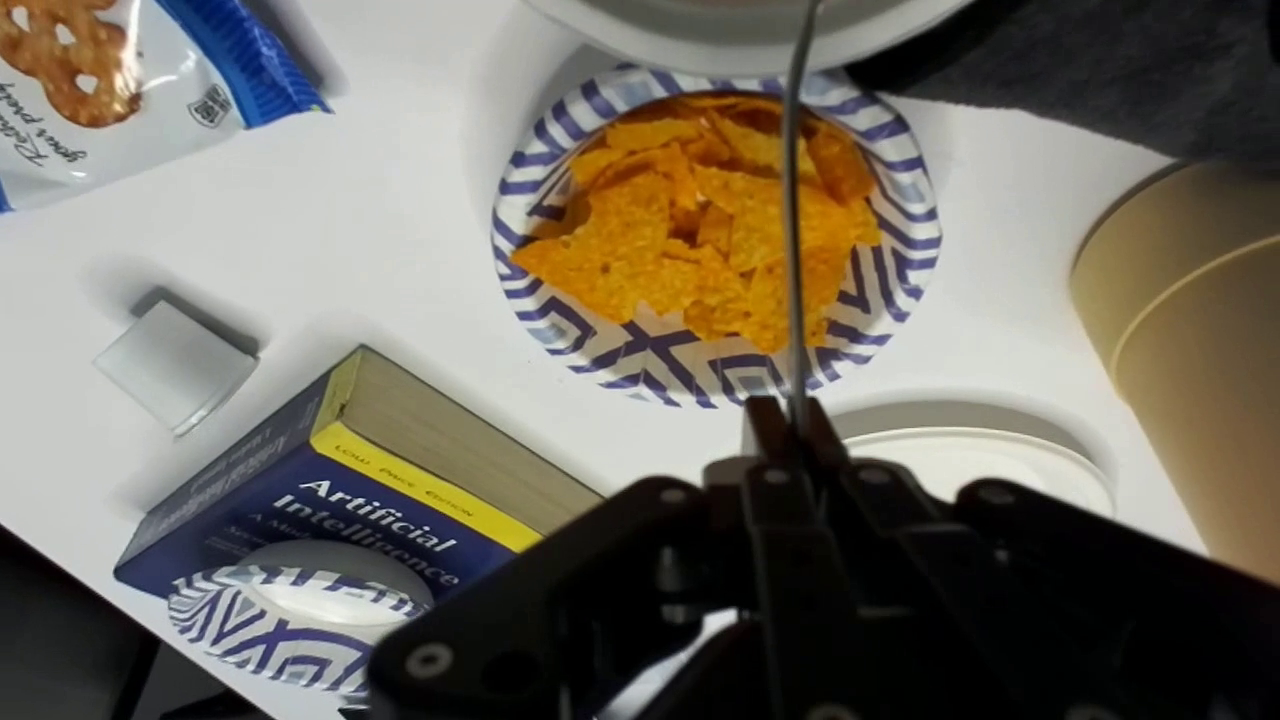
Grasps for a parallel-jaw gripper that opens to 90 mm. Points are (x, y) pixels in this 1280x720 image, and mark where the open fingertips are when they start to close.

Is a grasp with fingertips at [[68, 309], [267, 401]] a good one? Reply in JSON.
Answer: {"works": true}

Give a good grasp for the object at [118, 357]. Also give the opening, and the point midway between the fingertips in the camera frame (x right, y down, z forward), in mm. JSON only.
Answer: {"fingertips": [[99, 303], [254, 391]], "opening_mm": 69, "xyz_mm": [-201, -5, 319]}

